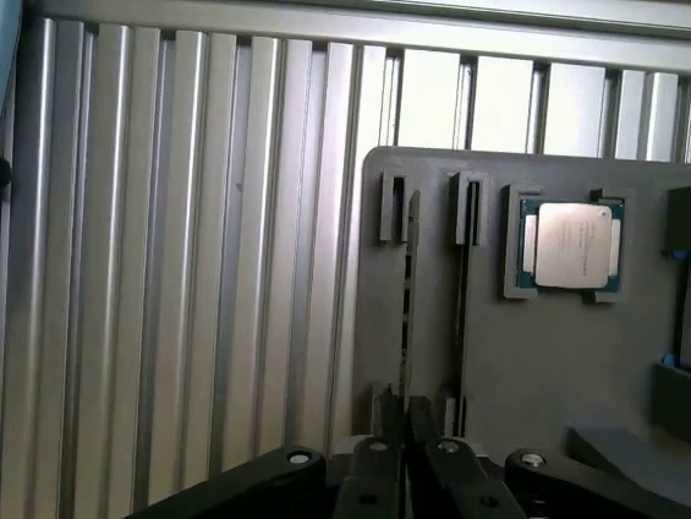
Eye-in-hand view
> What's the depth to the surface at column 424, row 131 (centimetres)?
Looks like 25.7 centimetres.
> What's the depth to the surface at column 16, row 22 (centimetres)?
Looks like 22.1 centimetres.
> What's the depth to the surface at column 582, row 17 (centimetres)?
Looks like 25.4 centimetres.
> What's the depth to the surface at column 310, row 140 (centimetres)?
Looks like 26.0 centimetres.
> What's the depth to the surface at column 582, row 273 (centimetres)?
Looks like 23.6 centimetres.
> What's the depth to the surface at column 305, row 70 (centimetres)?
Looks like 25.8 centimetres.
